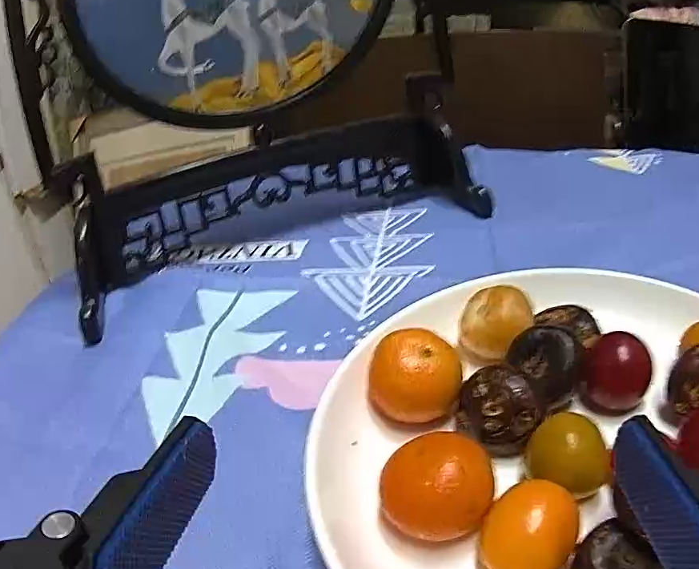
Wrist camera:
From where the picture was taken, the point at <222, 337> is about 33.6 cm away.
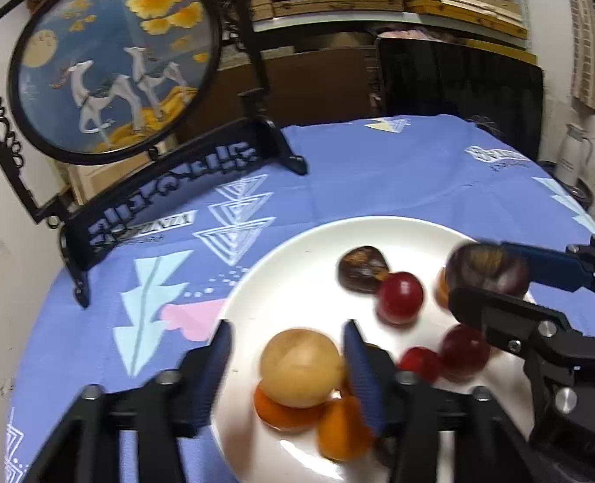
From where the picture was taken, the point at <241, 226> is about 32.5 cm away.
